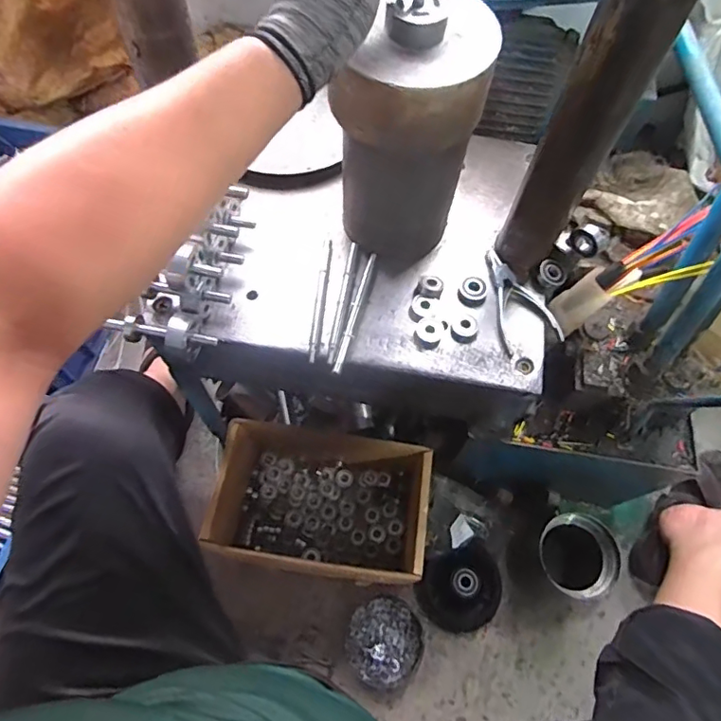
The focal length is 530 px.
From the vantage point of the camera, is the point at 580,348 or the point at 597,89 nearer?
the point at 597,89

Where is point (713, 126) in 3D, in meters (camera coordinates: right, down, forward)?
(0.422, -0.280, 0.621)

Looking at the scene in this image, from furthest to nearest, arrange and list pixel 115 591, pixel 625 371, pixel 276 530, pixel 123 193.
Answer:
1. pixel 276 530
2. pixel 625 371
3. pixel 115 591
4. pixel 123 193

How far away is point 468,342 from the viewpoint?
0.608 metres

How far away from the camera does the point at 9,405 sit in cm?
26.8

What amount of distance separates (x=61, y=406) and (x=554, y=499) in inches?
28.50

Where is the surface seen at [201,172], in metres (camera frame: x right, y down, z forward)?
(-0.101, -0.119, 0.334)

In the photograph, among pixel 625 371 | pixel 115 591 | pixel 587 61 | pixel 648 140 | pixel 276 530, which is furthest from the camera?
pixel 648 140

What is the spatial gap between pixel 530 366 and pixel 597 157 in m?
0.227

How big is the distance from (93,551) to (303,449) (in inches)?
19.85

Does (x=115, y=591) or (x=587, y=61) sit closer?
(x=587, y=61)

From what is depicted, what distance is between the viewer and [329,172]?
69.1 cm

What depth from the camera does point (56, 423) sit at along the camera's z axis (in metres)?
0.479

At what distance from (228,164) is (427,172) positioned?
0.815 ft

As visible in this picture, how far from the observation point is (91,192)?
28.8cm

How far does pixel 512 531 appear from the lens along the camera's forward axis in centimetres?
95.4

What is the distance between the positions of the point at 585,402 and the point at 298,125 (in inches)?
22.34

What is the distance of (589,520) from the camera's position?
817mm

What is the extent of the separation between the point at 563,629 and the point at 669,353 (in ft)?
1.812

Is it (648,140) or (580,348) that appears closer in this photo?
(580,348)

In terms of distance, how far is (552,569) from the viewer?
3.178 ft

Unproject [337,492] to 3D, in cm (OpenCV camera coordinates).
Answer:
(-4.0, 23.5, 94.5)

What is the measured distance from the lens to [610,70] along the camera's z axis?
1.350ft
